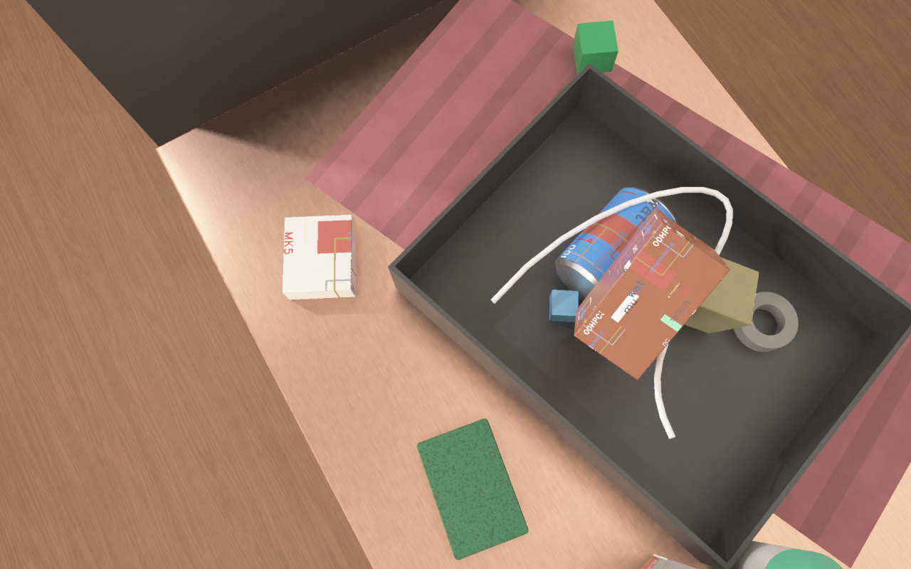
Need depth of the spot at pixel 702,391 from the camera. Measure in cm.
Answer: Estimated at 71.1 cm.
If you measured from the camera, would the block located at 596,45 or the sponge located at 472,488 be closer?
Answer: the sponge
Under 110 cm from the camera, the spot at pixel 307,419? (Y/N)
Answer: Y
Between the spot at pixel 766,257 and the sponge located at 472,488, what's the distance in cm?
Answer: About 39.1 cm apart.
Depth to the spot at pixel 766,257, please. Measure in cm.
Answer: The camera is 74.8 cm from the spot at pixel 766,257.
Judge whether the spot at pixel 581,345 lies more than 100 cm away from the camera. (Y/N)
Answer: N
